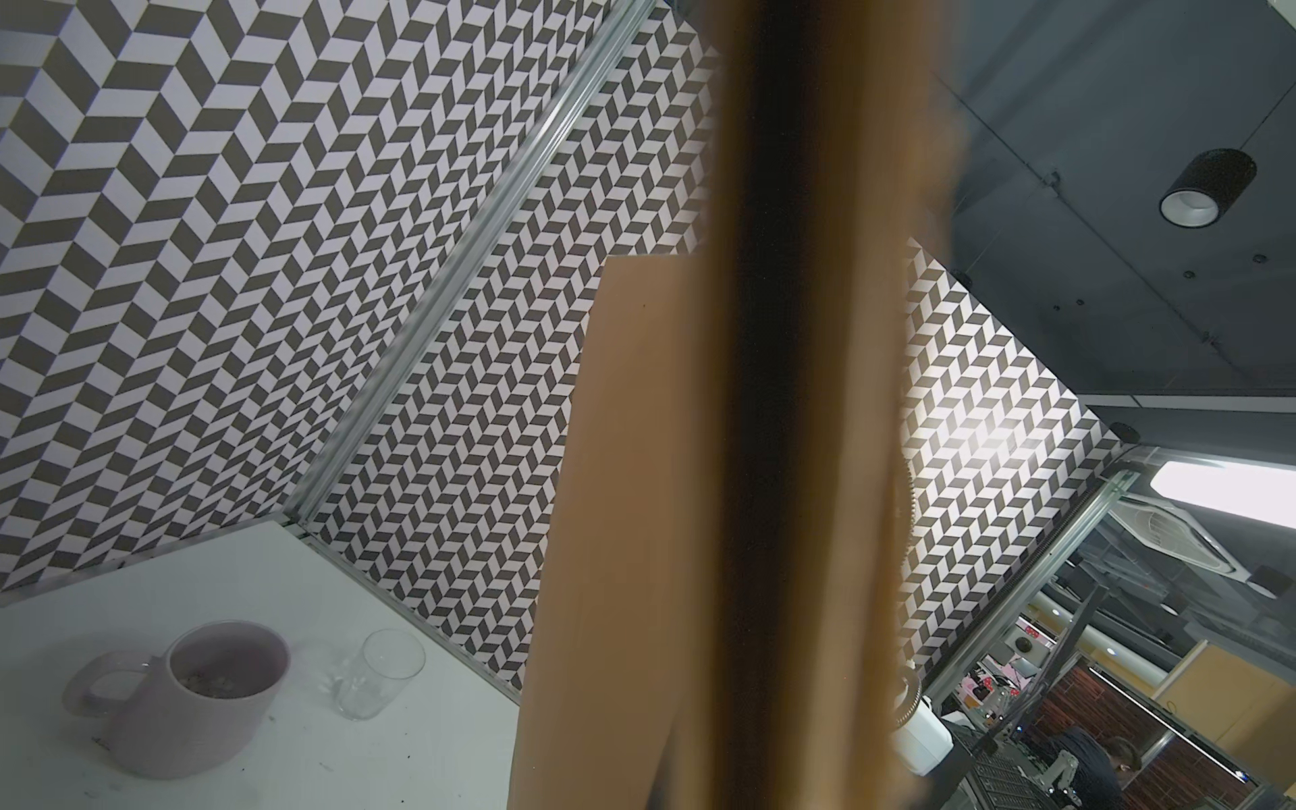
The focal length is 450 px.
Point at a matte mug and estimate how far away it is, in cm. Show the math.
Pixel: (186, 721)
Edge pixels: (168, 649), (203, 770)
Size in pixels = √((203 − 168)² + (770 − 649)²) = 126 px
Real size ≈ 11.1 cm
Depth = focal length × real size / size in pixels = 450 × 11.1 / 126 = 39.6 cm
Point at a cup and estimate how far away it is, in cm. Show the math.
Pixel: (389, 659)
Edge pixels: (356, 655), (398, 693)
Size in pixels = √((398 − 356)² + (693 − 655)²) = 57 px
Real size ≈ 6.5 cm
Depth = focal length × real size / size in pixels = 450 × 6.5 / 57 = 51.3 cm
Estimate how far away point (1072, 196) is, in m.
2.297
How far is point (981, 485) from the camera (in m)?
0.733
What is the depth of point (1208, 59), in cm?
164.0
